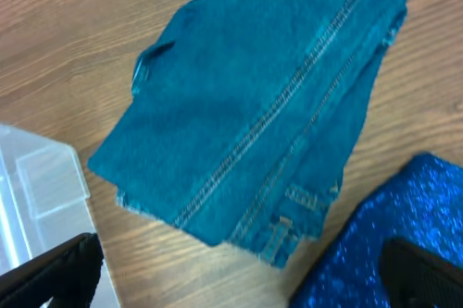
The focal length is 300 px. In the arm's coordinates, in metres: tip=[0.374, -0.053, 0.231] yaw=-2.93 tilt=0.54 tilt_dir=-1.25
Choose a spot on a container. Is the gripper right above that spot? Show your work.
Container: at (5, 173)
Where the gripper would land: (253, 200)
Gap right in the picture ≈ -0.189 m
Gap up in the picture ≈ 0.022 m
Picture right, in the arm's axes = (cos(yaw), sin(yaw)) = (cos(-2.93), sin(-2.93)) = (-0.978, -0.210)
Picture up, in the arm's axes = (-sin(yaw), cos(yaw)) = (0.210, -0.978)
Move = gap right × picture right + gap up × picture up = -0.189 × (-0.978, -0.210) + 0.022 × (0.210, -0.978) = (0.189, 0.018) m
Goal = tip + move = (0.374, -0.053) + (0.189, 0.018) = (0.563, -0.035) m
Distance to move = √(0.189² + 0.018²) = 0.190 m
Lined up (within 0.02 m)? 0.190 ≥ 0.02, so no
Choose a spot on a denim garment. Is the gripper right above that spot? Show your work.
Denim garment: at (222, 154)
Where the gripper would land: (253, 200)
Gap right in the picture ≈ -0.029 m
Gap up in the picture ≈ 0.042 m
Picture right, in the arm's axes = (cos(yaw), sin(yaw)) = (cos(-2.93), sin(-2.93)) = (-0.978, -0.210)
Picture up, in the arm's axes = (-sin(yaw), cos(yaw)) = (0.210, -0.978)
Move = gap right × picture right + gap up × picture up = -0.029 × (-0.978, -0.210) + 0.042 × (0.210, -0.978) = (0.037, -0.035) m
Goal = tip + move = (0.374, -0.053) + (0.037, -0.035) = (0.411, -0.088) m
Distance to move = √(0.037² + (-0.035)²) = 0.051 m
Lined up (within 0.02 m)? 0.051 ≥ 0.02, so no
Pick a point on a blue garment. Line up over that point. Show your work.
Blue garment: at (437, 206)
Where the gripper would land: (253, 200)
Gap right in the picture ≈ 0.172 m
Gap up in the picture ≈ -0.006 m
Picture right, in the arm's axes = (cos(yaw), sin(yaw)) = (cos(-2.93), sin(-2.93)) = (-0.978, -0.210)
Picture up, in the arm's axes = (-sin(yaw), cos(yaw)) = (0.210, -0.978)
Move = gap right × picture right + gap up × picture up = 0.172 × (-0.978, -0.210) + (-0.006) × (0.210, -0.978) = (-0.169, -0.030) m
Goal = tip + move = (0.374, -0.053) + (-0.169, -0.030) = (0.205, -0.083) m
Distance to move = √((-0.169)² + (-0.030)²) = 0.172 m
Lined up already (within 0.02 m)? 0.172 ≥ 0.02, so no
